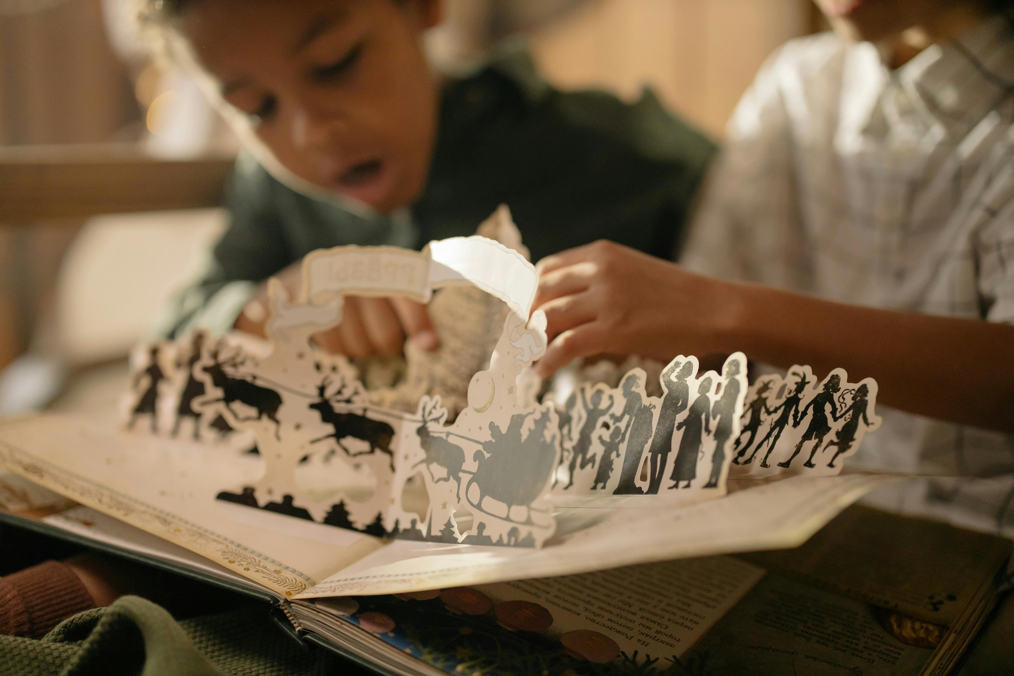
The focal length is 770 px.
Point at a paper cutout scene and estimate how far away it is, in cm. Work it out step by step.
Position in the image: (472, 405)
Endpoints: (132, 385), (862, 436)
Size in pixels = sqrt((862 - 132)**2 + (436 - 385)**2) = 732 px
Physical size ~ 32.0 cm
Distance = focal length * physical size / size in pixels = 770 * 32.0 / 732 = 33.7 cm
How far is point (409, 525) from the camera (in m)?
0.338
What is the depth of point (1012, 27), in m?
0.437
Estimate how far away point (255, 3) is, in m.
0.433
